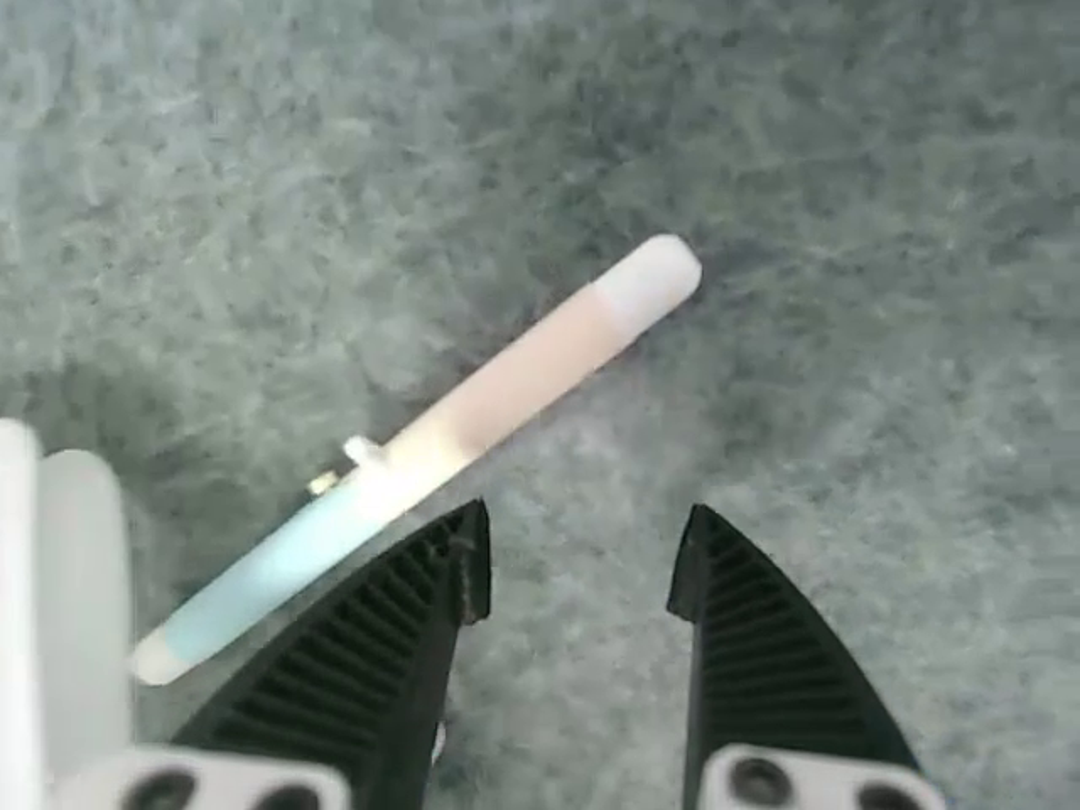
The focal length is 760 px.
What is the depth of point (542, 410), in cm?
13.7
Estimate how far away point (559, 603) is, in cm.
14.4
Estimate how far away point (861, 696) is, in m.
0.087
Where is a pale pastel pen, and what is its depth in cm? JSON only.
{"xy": [601, 319], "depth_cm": 12.3}
